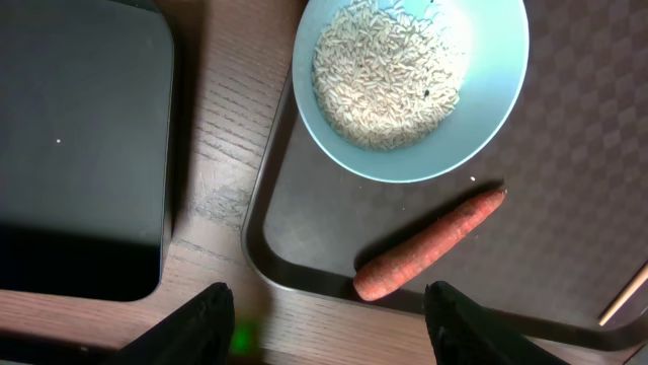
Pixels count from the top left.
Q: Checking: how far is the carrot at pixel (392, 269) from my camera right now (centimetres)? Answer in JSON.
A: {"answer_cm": 24.2}
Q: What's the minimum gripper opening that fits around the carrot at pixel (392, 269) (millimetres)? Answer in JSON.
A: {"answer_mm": 22}
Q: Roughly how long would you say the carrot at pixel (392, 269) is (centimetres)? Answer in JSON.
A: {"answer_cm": 12.5}
